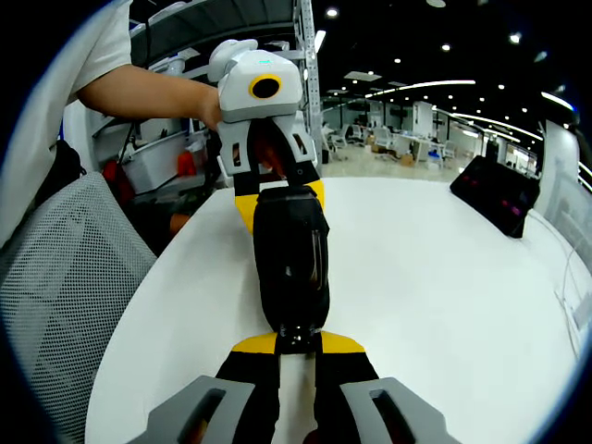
Input: Would pixel (383,105) be more than 3400 mm from the camera in this shot?
Output: Yep.
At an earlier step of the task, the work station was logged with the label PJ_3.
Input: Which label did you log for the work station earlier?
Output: The work station was logged with the label PJ_3.
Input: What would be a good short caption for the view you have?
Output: Two grippers hold a black object above a white table in an office.
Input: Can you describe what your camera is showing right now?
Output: A black object is held between my gripper and another white, black and yellow gripper over a white table, with a person's arm on the left and an office behind.
